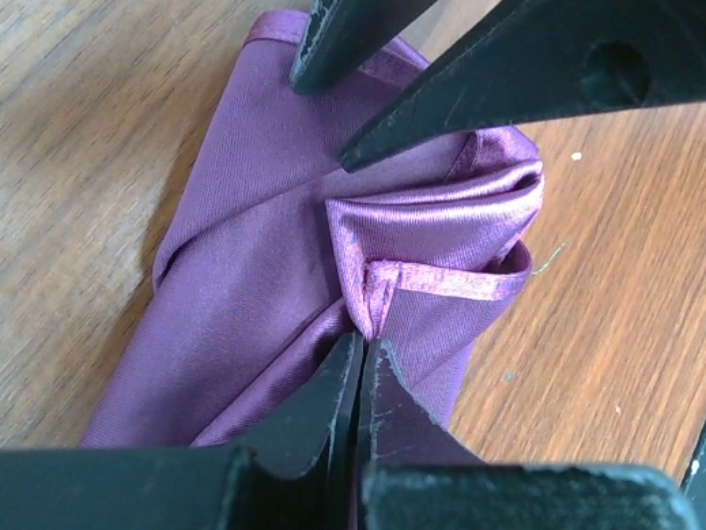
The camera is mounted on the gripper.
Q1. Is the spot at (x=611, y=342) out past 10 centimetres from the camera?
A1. Yes.

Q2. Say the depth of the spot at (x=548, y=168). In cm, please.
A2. 19.9

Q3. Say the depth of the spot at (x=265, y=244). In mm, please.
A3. 136

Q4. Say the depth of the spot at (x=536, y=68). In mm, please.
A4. 65

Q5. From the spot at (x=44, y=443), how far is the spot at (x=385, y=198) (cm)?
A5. 9.9

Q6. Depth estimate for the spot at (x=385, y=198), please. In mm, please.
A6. 141

